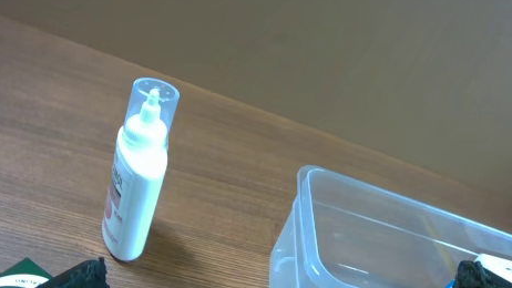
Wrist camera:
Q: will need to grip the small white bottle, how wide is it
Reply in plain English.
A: Probably around 34mm.
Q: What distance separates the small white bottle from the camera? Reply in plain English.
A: About 235mm from the camera.
